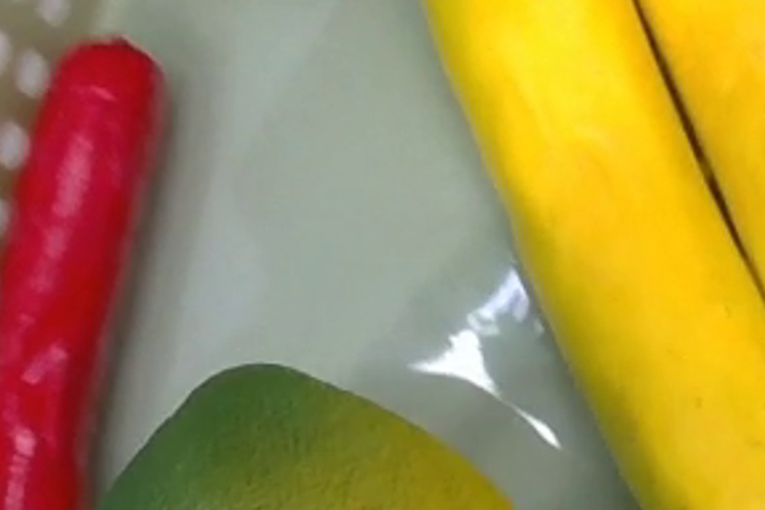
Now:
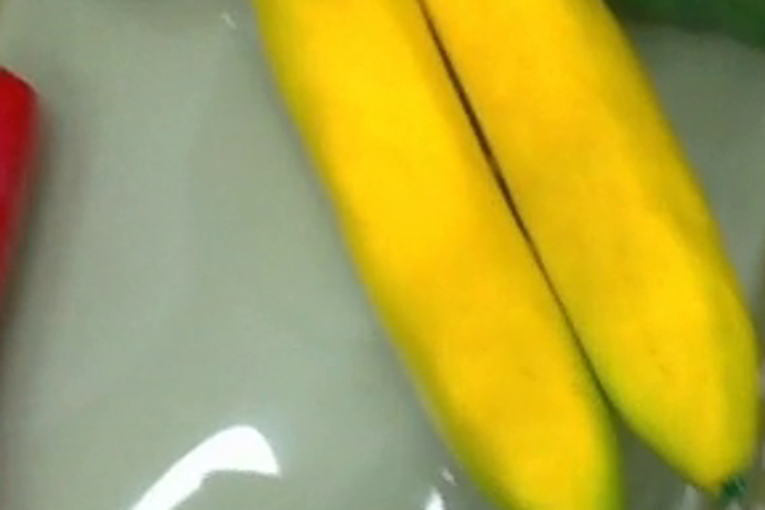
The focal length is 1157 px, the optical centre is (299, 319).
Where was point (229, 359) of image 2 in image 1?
[378, 379]
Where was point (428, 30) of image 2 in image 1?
[634, 3]
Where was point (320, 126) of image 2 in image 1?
[498, 121]
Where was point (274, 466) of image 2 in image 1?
hidden
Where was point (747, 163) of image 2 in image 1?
out of view
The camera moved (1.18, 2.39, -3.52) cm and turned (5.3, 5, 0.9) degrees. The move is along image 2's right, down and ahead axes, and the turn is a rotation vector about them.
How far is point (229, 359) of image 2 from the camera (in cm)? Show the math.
Same point in image 1: (378, 379)
Lens distortion: small
Corrected for the turn = (378, 379) rotated by (-5.3, -5, -0.9) degrees = (279, 486)
Parallax in y = 486 − 359 = 127 px
Pixels from centre = 486 − 319 = 167 px
Depth = (focal length × move down − pixels from centre × move ahead) / parallax = (1157 × 2.39 − 167 × (-3.52)) / 127 = (2765.23 − (-587.84)) / 127 = 3353.07 / 127 = 26.4 cm
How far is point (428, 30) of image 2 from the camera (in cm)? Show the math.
Same point in image 1: (634, 3)
Lens distortion: small
Corrected for the turn = (634, 3) rotated by (-5.3, -5, -0.9) degrees = (517, 117)
Parallax in x = 517 − 428 = 89 px
Pixels from centre = 517 − 299 = 218 px
Depth = (focal length × move right − pixels from centre × move ahead) / parallax = (1157 × 1.18 − 218 × (-3.52)) / 89 = (1365.26 − (-767.36)) / 89 = 2132.62 / 89 = 24.0 cm
